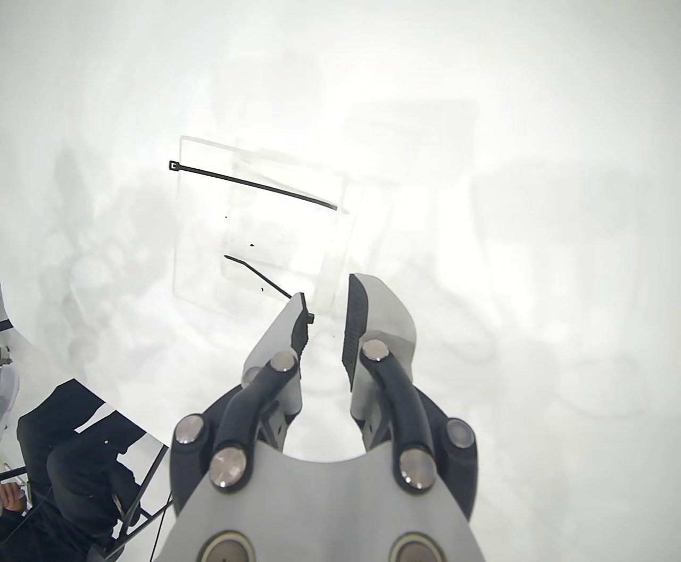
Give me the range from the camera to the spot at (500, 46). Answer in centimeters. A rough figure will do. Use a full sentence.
From where the picture was taken, the spot at (500, 46) is about 12 centimeters away.
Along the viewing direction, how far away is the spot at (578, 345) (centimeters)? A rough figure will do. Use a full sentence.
The distance between the lens and the spot at (578, 345) is 14 centimeters.
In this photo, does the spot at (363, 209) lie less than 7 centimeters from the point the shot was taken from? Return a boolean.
False
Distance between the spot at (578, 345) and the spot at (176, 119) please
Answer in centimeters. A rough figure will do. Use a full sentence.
The distance from the spot at (578, 345) to the spot at (176, 119) is 30 centimeters.
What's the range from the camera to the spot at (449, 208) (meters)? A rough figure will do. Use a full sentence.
In this image, the depth of the spot at (449, 208) is roughly 0.14 meters.
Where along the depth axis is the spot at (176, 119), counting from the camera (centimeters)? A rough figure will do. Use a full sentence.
In camera coordinates, the spot at (176, 119) has a depth of 17 centimeters.
